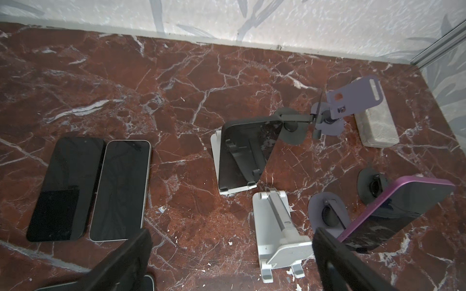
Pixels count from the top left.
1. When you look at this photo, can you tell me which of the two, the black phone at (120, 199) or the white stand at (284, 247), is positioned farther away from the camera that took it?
black phone
